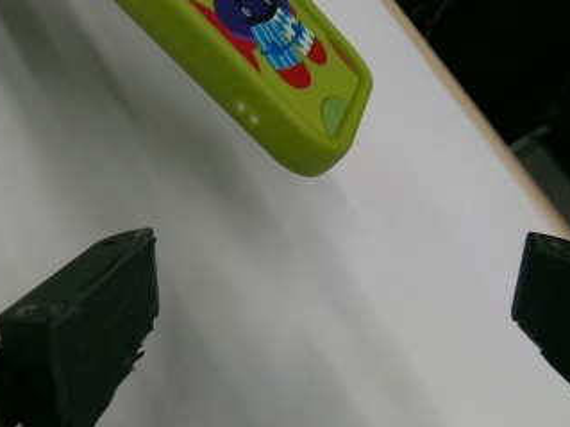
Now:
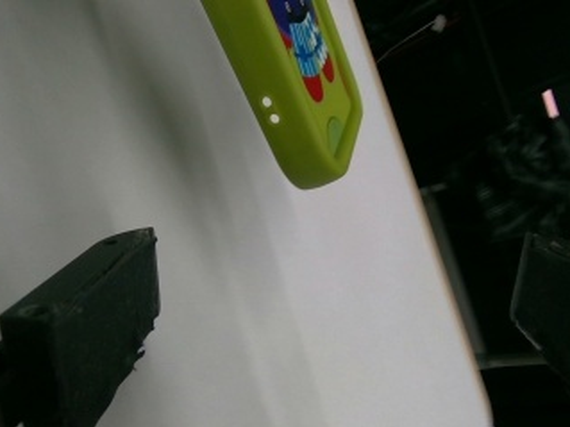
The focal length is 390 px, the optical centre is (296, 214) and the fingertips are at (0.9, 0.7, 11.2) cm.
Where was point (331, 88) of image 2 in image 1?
[323, 70]
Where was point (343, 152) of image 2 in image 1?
[345, 128]
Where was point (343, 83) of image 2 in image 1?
[343, 60]
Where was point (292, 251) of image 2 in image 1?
[354, 240]
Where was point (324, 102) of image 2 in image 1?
[313, 86]
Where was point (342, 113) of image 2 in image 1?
[344, 90]
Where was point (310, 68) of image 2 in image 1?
[287, 60]
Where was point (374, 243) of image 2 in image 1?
[455, 212]
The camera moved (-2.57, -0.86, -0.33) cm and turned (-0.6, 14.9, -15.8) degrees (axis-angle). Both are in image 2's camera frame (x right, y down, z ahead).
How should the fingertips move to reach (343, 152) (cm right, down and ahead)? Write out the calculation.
Same point in image 1: (345, 128)
Lens distortion: small
With the camera's turn undone = (345, 128) rotated by (0.6, -14.9, 15.8) degrees = (266, 127)
Disparity in x = 266 - 343 = -77 px
Pixels from centre = 266 - 296 = -30 px
Depth = (focal length * move right - pixels from centre * move ahead) / disparity = (390 * (-2.57) - (-30) * (-0.33)) / (-77) = (-1002.3 - 9.9) / (-77) = -1012.2 / (-77) = 13.1 cm
Right of the camera = (x - centre x) * depth / focal length = (343 - 296) * 13.1 / 390 = 1.6 cm
Down from the camera = (y - centre y) * depth / focal length = (152 - 214) * 13.1 / 390 = -2.1 cm
Offset = (right, down, depth) - fingertips = (1.6, -2.1, 13.1) - (0.9, 0.7, 11.2) = (0.7, -2.8, 1.9) cm
Between the fingers? no
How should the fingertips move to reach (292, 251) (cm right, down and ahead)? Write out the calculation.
Same point in image 1: (354, 240)
Lens distortion: small
With the camera's turn undone = (354, 240) rotated by (0.6, -14.9, 15.8) degrees = (245, 237)
Disparity in x = 245 - 292 = -47 px
Pixels from centre = 245 - 296 = -51 px
Depth = (focal length * move right - pixels from centre * move ahead) / disparity = (390 * (-2.57) - (-51) * (-0.33)) / (-47) = (-1002.3 - 16.83) / (-47) = -1019.13 / (-47) = 21.7 cm
Right of the camera = (x - centre x) * depth / focal length = (292 - 296) * 21.7 / 390 = -0.2 cm
Down from the camera = (y - centre y) * depth / focal length = (251 - 214) * 21.7 / 390 = 2.1 cm
Offset = (right, down, depth) - fingertips = (-0.2, 2.1, 21.7) - (0.9, 0.7, 11.2) = (-1.1, 1.4, 10.5) cm
Between the fingers? no
